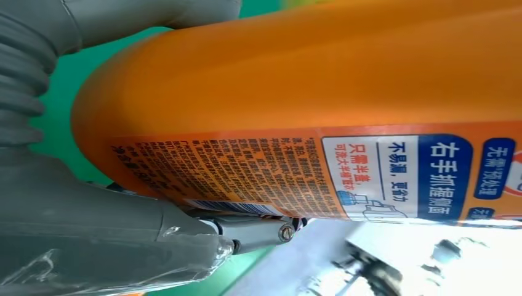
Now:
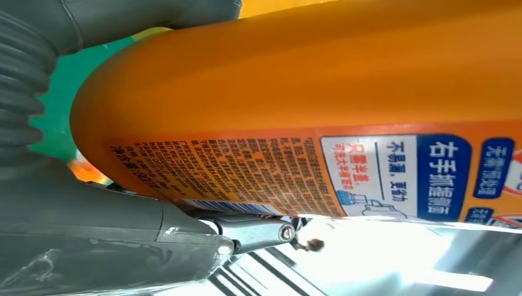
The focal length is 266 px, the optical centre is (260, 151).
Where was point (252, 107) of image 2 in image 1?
moved
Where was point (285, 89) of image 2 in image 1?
moved
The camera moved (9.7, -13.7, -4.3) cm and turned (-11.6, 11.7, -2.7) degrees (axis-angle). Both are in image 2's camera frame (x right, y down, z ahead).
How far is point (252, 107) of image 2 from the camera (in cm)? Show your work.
Same point in image 1: it moved, so can't triangulate
Estimated depth ≈ 7.2 cm
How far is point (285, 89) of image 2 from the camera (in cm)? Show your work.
Same point in image 1: it moved, so can't triangulate
Estimated depth ≈ 6.9 cm
